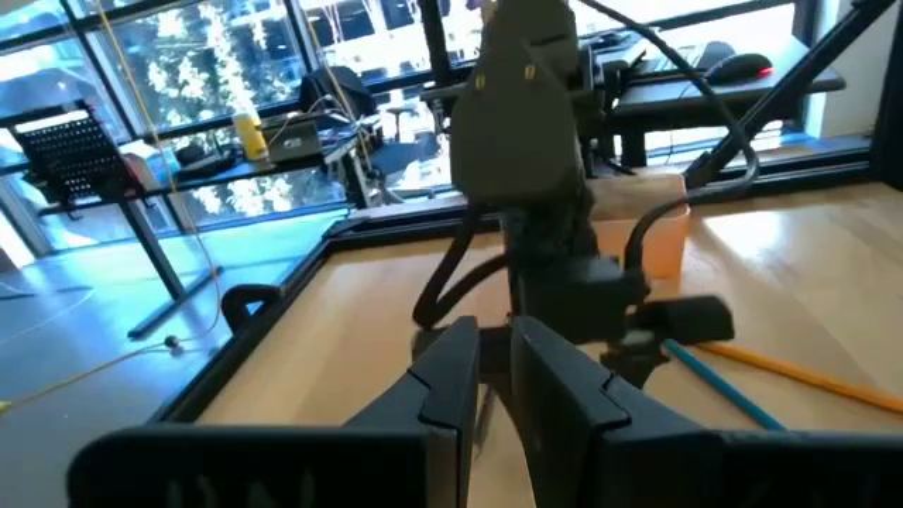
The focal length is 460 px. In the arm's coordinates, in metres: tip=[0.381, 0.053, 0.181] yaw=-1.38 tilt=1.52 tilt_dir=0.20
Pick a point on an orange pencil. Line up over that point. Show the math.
Orange pencil: pixel (861, 394)
Spot straight below the gripper: below the image
Offset right in the image ≈ 0.215 m
Offset up in the image ≈ 0.136 m
Image right, in the arm's axes = (cos(yaw), sin(yaw)) = (cos(-1.38), sin(-1.38)) = (0.190, -0.982)
Image up, in the arm's axes = (-sin(yaw), cos(yaw)) = (0.982, 0.190)
Move = offset right · image right + offset up · image up = 0.215 · (0.190, -0.982) + 0.136 · (0.982, 0.190) = (0.174, -0.185) m
Goal = tip + move = (0.381, 0.053) + (0.174, -0.185) = (0.555, -0.132) m
Distance to move = √(0.174² + (-0.185)²) = 0.254 m
Already lined up (within 0.02 m)? 0.254 ≥ 0.02, so no
